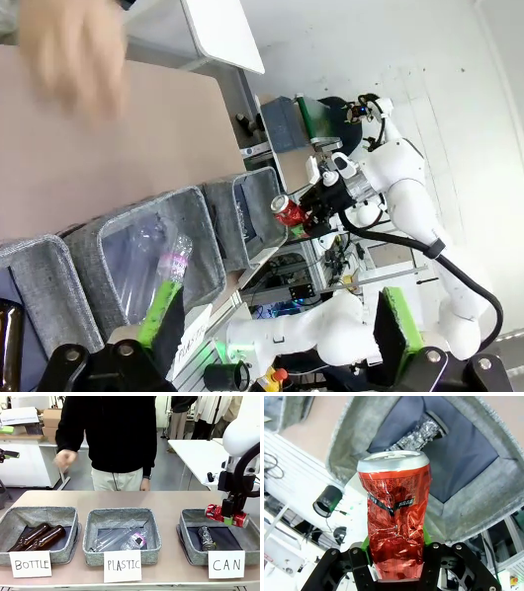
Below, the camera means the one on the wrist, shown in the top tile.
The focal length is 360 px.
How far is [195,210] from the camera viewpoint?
2.255 ft

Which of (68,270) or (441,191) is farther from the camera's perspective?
(441,191)

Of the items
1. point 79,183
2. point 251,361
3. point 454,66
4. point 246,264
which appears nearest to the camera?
point 79,183

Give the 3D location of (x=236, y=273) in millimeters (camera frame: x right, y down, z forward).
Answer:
(-64, 198, 905)

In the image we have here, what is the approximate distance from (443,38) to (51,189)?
374.3 centimetres

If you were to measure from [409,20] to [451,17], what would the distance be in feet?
1.475

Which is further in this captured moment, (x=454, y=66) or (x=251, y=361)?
(x=454, y=66)

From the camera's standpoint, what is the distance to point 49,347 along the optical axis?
0.389 metres

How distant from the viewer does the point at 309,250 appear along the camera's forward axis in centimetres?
204.5

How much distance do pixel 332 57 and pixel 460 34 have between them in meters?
1.405

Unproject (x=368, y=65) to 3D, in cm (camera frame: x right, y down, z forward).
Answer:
(110.1, -135.5, 344.9)

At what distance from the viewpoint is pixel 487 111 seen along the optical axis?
307.4 centimetres

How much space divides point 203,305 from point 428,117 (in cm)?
341.2

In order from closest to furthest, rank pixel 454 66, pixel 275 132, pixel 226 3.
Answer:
pixel 226 3 → pixel 275 132 → pixel 454 66

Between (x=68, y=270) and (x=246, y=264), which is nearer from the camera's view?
(x=68, y=270)

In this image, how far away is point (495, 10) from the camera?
8.222ft

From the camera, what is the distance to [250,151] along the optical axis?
2.039 m

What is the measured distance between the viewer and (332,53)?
3.534 metres

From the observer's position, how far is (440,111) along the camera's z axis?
3.289 metres

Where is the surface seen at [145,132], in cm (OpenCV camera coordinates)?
(-24.6, -13.5, 72.7)

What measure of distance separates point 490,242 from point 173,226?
12.241 feet

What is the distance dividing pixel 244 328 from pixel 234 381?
181 millimetres

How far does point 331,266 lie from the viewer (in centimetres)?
221.2
